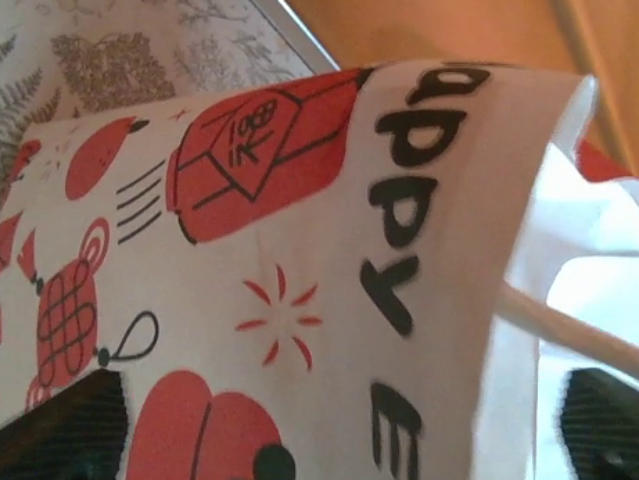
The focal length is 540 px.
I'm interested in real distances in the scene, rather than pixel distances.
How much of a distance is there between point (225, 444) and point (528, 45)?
383mm

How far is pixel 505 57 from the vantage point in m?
0.422

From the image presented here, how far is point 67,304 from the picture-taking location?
0.584ft

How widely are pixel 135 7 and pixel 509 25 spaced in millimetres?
264

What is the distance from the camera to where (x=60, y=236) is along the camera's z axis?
0.629 ft

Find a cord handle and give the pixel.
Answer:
[611,355]

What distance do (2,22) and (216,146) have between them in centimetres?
18.1

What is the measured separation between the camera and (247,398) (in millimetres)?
130

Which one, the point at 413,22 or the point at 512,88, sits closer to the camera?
the point at 512,88

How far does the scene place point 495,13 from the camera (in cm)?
38.3

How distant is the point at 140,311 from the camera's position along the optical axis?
154 mm

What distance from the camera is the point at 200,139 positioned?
0.154m

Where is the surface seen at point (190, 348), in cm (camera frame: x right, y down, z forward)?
(-3.3, 2.8, 14.3)

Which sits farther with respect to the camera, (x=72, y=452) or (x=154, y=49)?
(x=154, y=49)

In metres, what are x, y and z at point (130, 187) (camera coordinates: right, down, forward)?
(-0.059, -0.016, 0.171)

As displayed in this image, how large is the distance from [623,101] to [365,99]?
1.316 feet

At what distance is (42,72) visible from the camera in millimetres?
270

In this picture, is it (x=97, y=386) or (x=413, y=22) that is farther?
(x=413, y=22)

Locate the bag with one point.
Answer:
[279,293]
